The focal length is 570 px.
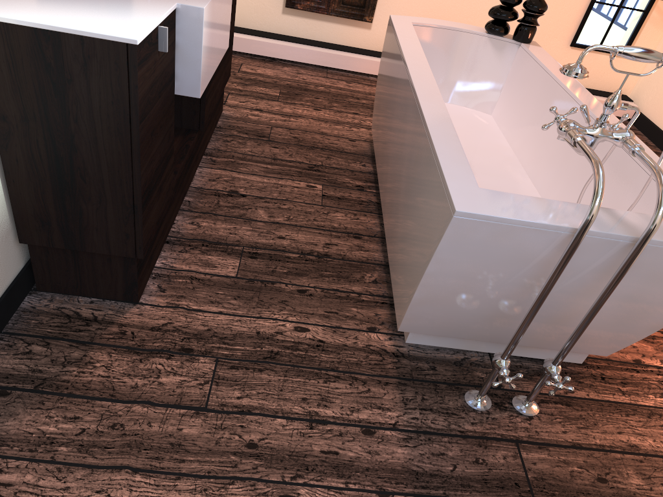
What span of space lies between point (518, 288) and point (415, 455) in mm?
546

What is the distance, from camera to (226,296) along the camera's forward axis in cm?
199

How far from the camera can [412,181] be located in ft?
6.05

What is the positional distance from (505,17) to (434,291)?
78.6 inches

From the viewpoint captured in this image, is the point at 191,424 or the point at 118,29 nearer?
the point at 118,29

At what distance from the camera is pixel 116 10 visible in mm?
1486

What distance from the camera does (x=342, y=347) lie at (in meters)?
1.89

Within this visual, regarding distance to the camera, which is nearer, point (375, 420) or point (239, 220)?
point (375, 420)

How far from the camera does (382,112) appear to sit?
2.75 meters

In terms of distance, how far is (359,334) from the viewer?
196 cm

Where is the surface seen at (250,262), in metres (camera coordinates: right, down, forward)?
(-0.31, -0.03, 2.18)

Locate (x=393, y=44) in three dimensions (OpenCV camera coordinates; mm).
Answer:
(295, -1074, 2712)

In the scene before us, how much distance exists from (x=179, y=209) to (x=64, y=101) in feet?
3.25

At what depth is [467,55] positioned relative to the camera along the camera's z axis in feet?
10.2

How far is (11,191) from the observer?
1.58m

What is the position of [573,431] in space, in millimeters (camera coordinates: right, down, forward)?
(748, 497, 1775)

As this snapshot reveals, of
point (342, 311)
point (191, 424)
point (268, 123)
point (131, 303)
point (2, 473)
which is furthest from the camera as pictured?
point (268, 123)

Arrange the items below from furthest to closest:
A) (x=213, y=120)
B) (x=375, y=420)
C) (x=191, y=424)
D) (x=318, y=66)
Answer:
(x=318, y=66) → (x=213, y=120) → (x=375, y=420) → (x=191, y=424)

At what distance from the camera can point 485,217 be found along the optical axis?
4.43ft

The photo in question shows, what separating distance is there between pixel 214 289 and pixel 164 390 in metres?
0.48

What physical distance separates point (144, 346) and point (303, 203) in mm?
1109

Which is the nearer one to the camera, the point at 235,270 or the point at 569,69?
the point at 569,69

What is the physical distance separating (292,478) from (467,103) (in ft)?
7.85
